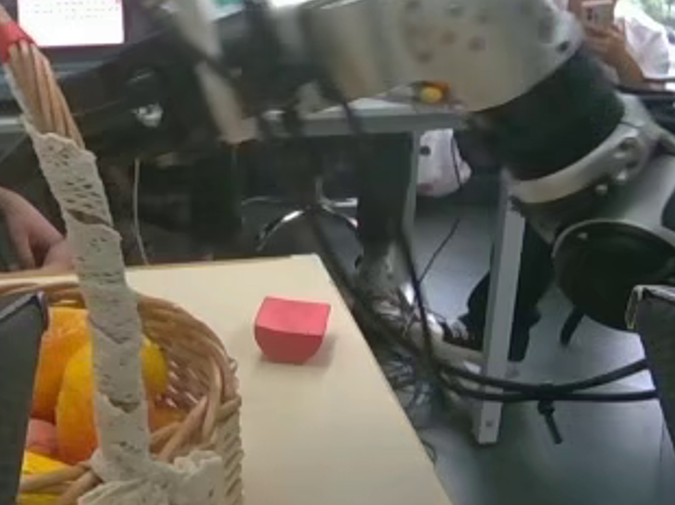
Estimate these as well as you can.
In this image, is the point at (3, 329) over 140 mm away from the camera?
nope
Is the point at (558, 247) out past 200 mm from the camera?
yep
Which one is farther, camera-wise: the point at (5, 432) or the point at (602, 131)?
the point at (602, 131)
